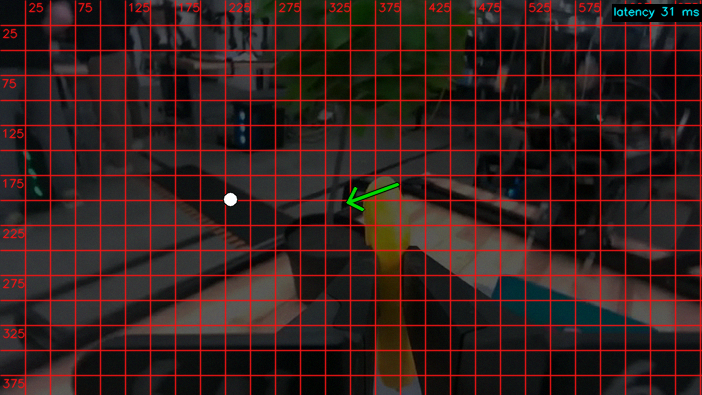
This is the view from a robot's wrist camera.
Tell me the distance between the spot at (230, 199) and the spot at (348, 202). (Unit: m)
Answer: 1.91 m
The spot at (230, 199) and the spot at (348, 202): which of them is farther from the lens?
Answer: The spot at (230, 199)
